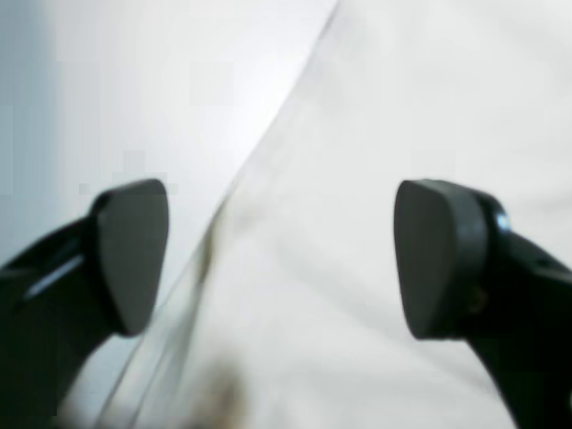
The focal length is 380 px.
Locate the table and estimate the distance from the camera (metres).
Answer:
[76, 77], 0.233 metres

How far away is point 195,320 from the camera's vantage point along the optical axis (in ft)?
0.71

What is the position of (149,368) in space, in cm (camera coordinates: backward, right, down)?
(-20.6, -7.6, 8.6)

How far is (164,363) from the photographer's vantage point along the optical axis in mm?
208

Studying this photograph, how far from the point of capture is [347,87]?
0.856 feet

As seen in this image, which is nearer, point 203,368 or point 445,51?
point 203,368

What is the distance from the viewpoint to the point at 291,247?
9.20 inches

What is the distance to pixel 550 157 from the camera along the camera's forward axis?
0.28 meters

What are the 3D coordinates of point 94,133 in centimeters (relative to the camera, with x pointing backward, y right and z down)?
(-22.8, -11.6, -4.9)

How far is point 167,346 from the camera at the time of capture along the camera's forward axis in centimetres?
21.1

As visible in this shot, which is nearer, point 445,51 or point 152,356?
point 152,356

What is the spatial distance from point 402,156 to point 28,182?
23.3cm

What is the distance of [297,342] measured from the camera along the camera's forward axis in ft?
0.73

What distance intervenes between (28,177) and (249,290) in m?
0.14

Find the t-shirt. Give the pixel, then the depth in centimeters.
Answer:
(492, 77), 28.2 centimeters

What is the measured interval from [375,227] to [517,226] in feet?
0.34

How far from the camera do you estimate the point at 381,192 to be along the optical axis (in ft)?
0.82

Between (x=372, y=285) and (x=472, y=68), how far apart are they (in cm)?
17.9
